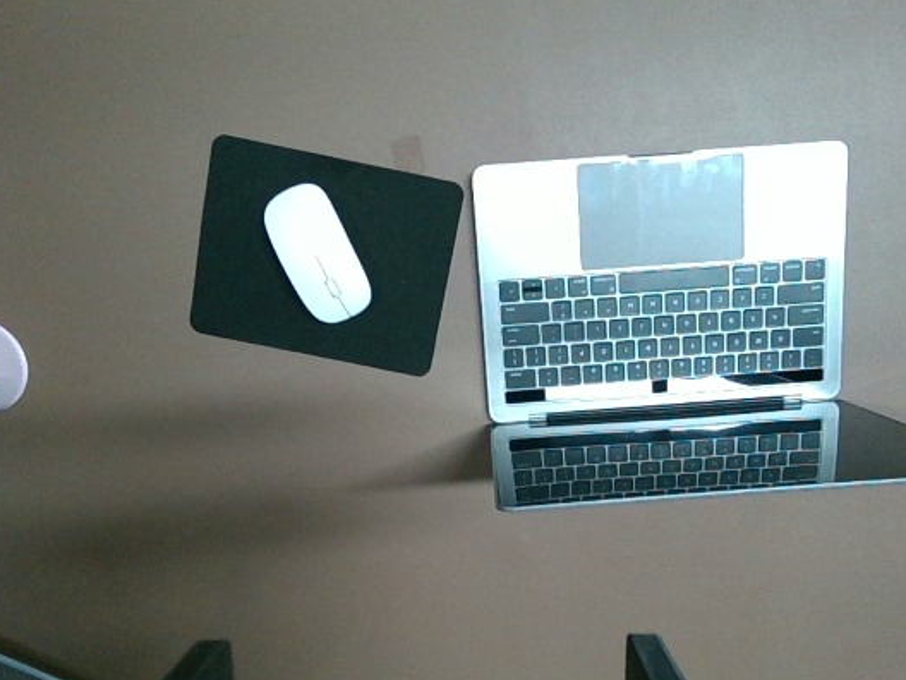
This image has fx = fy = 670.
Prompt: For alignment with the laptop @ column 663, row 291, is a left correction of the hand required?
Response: Nope

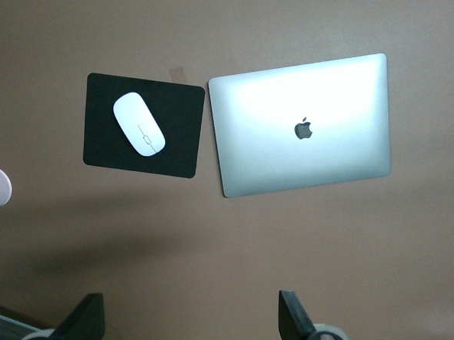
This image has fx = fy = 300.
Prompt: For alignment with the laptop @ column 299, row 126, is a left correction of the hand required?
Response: Nope

